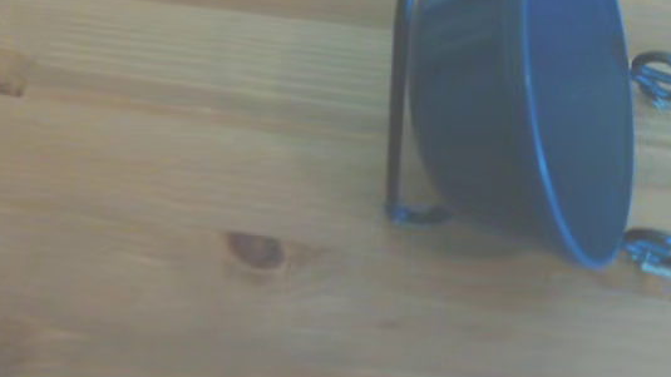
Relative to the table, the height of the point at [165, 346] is 0cm.
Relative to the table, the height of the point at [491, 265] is 0cm.
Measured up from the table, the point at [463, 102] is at 10cm.
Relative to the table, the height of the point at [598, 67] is 3cm.
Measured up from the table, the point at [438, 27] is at 10cm.
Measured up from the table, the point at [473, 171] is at 9cm.
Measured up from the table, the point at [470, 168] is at 9cm.
